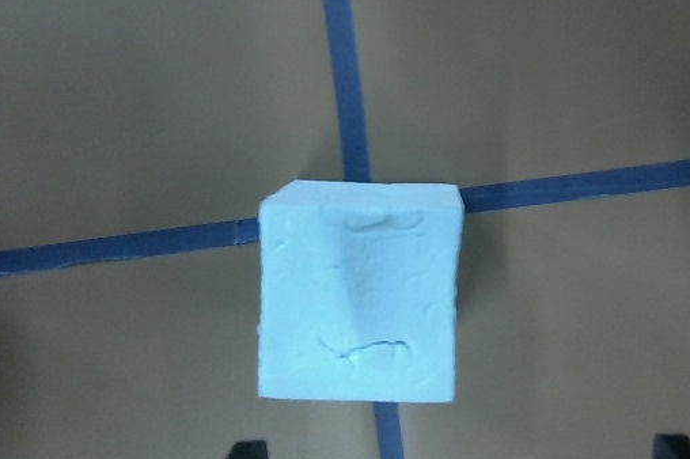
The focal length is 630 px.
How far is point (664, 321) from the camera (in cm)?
24.4
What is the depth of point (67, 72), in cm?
23.7
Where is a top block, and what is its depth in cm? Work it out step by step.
Pixel: (360, 257)
Opposite edges: (262, 289), (453, 293)
Size in pixels = √((453 - 262)² + (293 - 289)²) = 191 px
Actual size ≈ 5.6 cm
Distance from the camera = focal length × actual size / size in pixels = 630 × 5.6 / 191 = 18.5 cm
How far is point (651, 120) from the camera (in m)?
0.232
